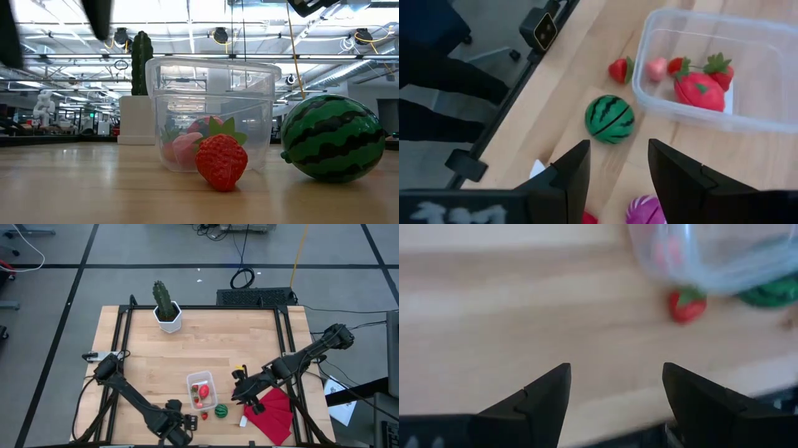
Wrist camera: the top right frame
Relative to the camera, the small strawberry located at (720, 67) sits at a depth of 0.264 metres.
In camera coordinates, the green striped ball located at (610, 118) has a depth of 0.226 metres.
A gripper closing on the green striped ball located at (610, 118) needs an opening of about 0.057 metres.
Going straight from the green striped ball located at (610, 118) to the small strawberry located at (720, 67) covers 0.166 metres.
